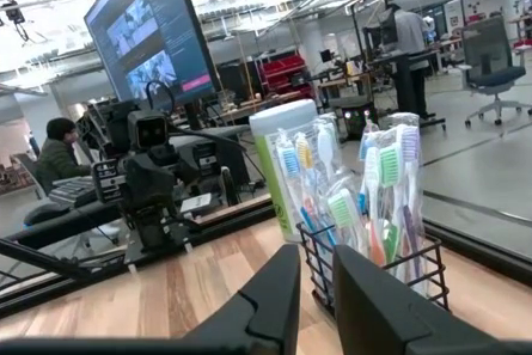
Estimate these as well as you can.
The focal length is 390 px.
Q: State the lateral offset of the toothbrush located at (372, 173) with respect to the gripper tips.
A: Close to 6.3cm to the right.
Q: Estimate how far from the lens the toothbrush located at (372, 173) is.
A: It's about 30.8cm away.
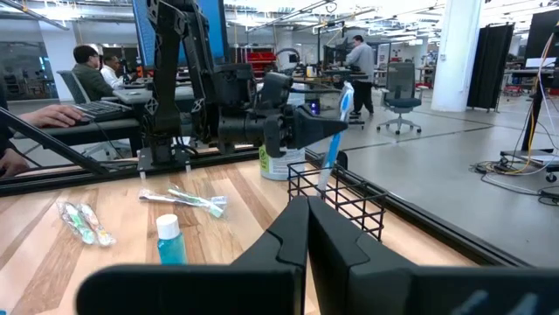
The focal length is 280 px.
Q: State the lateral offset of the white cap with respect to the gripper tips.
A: Close to 12.1cm to the left.
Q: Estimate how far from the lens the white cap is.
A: It's about 28.9cm away.
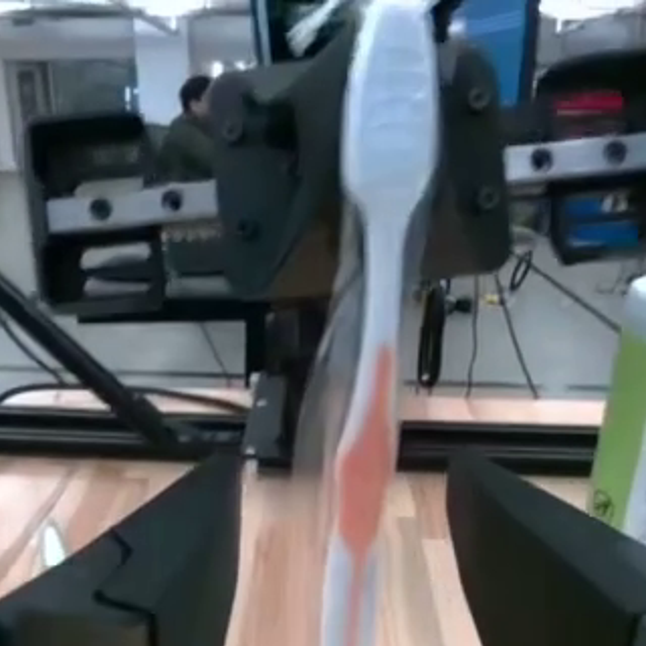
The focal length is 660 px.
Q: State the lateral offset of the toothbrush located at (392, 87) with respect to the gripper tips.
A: Close to 0.7cm to the right.
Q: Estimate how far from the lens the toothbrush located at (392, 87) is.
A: It's about 10.3cm away.
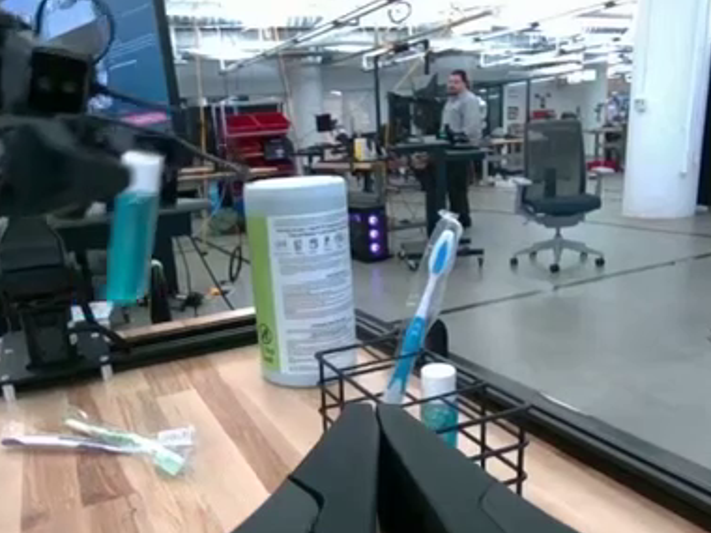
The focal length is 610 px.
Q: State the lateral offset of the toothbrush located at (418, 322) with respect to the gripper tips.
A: Close to 6.2cm to the right.
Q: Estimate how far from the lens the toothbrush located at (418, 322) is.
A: It's about 43.9cm away.
